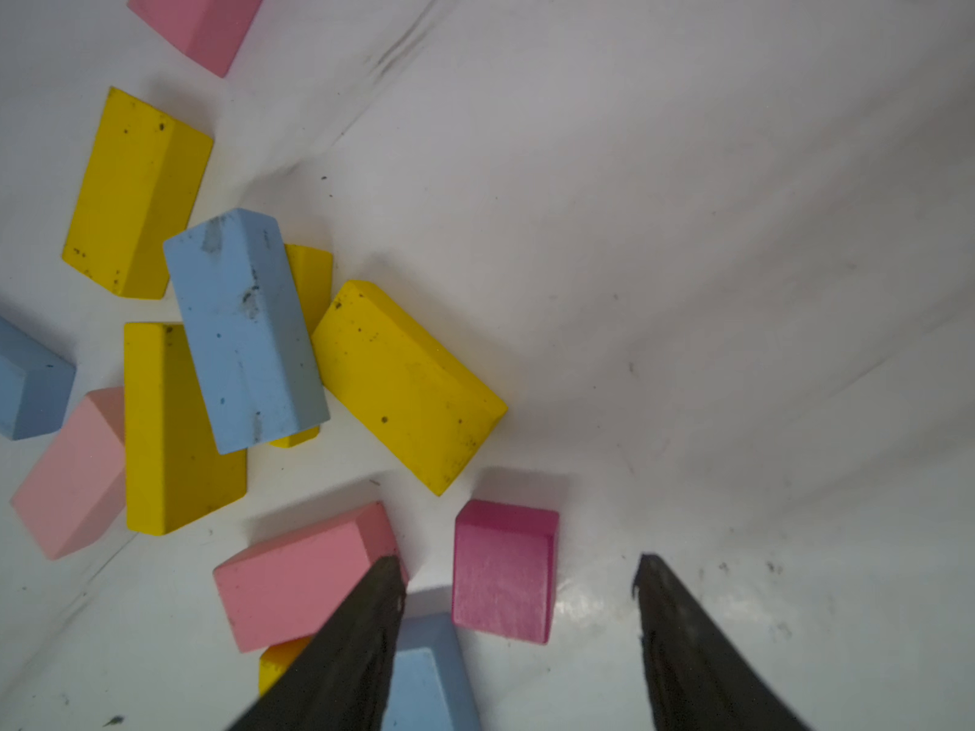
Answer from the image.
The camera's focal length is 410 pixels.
What's the spatial distance between the yellow oblong brick seen at (148,156) and the pink block seen at (283,585)? Roughly is fine.
Answer: 14 cm.
Need the farther of the yellow oblong brick seen at (148,156) and the light blue block seen at (250,346) from the camera.
Answer: The yellow oblong brick.
What's the overall length of the yellow oblong brick seen at (148,156)? Roughly is fine.
Answer: 6 cm.
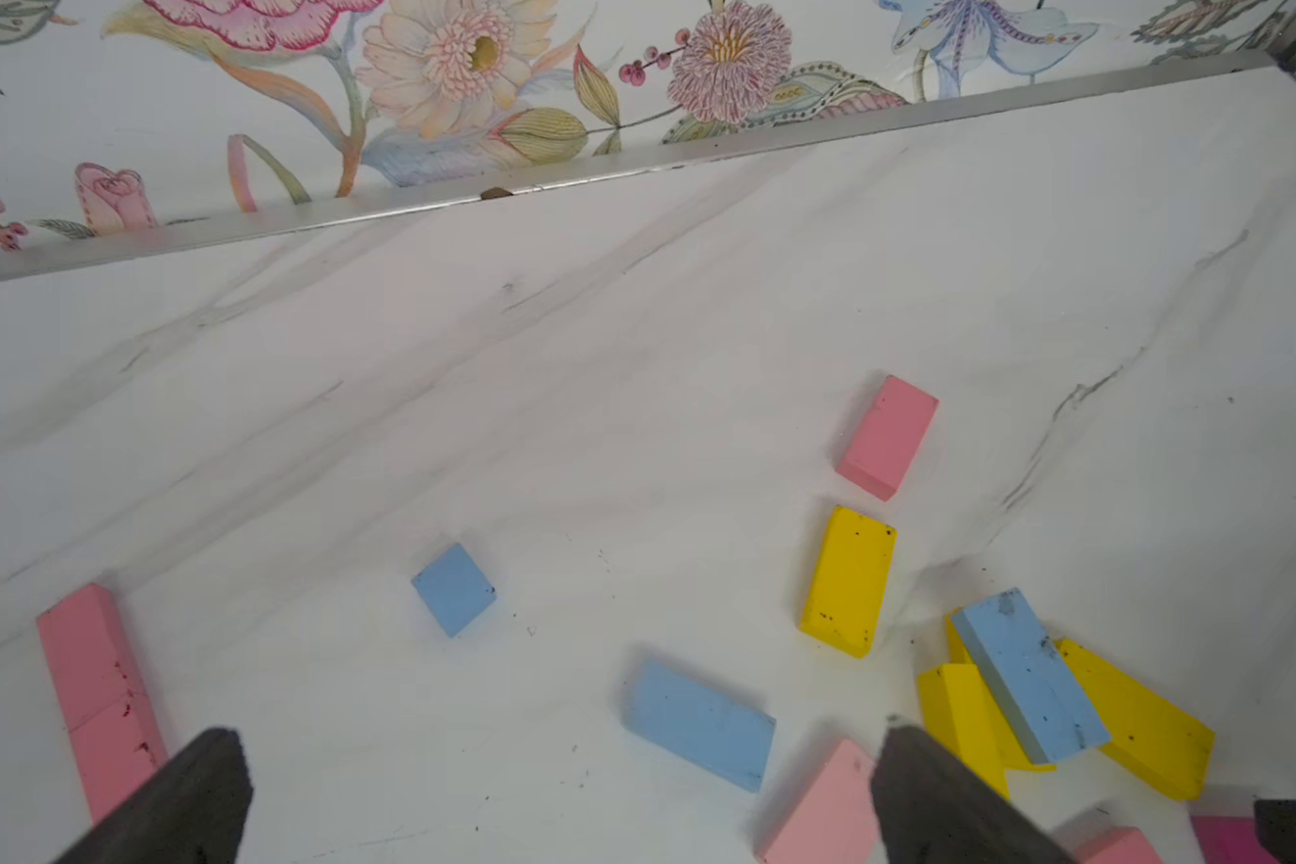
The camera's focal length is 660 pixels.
What's the spatial distance between the outer pink block seen at (817,852) and the blue square block seen at (686,717)? Roughly is fine.
Answer: 7 cm.
What's the overall length of the blue square block seen at (686,717)? Roughly is fine.
Answer: 6 cm.
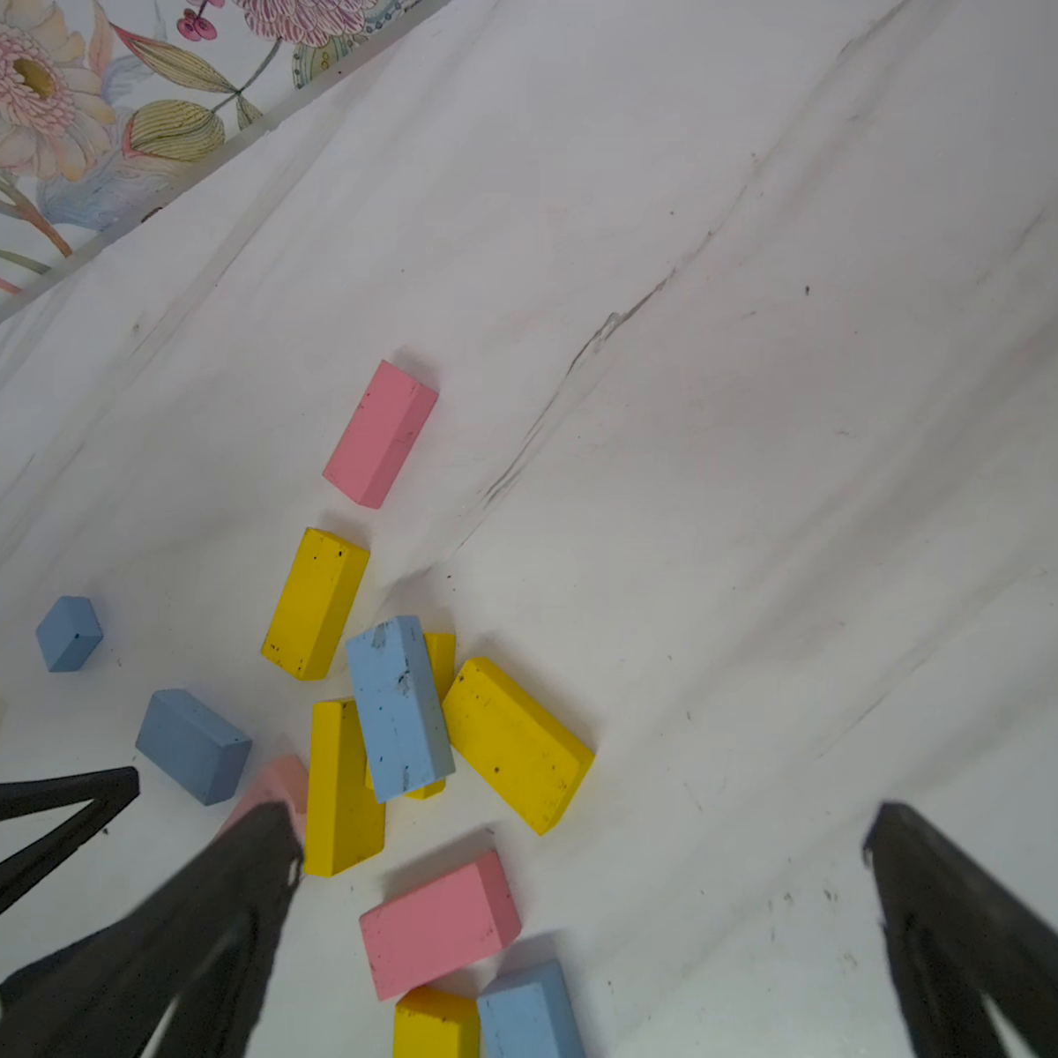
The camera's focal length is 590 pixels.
What's the spatial distance between the pink block seen at (450,923) and the blue brick seen at (69,633)? Roughly is fine.
Answer: 28 cm.
What's the overall length of the pink block seen at (450,923)? Roughly is fine.
Answer: 6 cm.
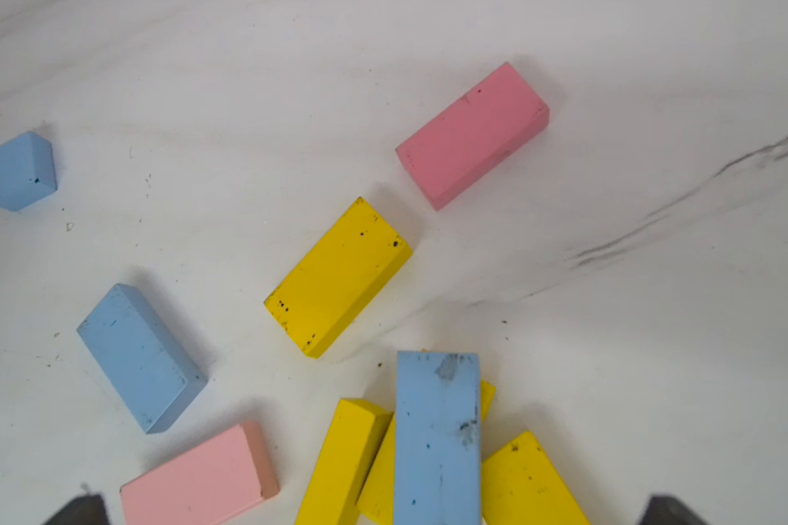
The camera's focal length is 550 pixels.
What's the spatial distance between the pink block seen at (216,482) and the light blue block seen at (156,377)? Roughly is fine.
Answer: 5 cm.
What's the overall length of the yellow block seen at (363,251)? Roughly is fine.
Answer: 6 cm.
